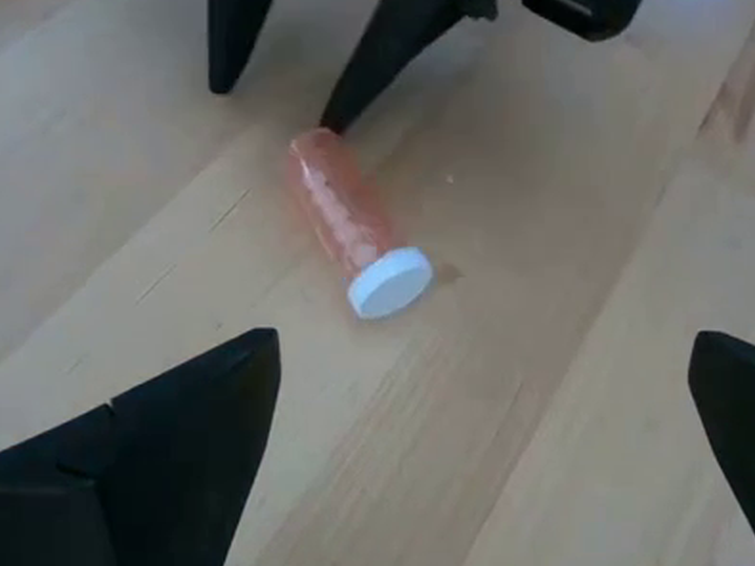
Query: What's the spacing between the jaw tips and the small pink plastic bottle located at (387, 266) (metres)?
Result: 0.086 meters
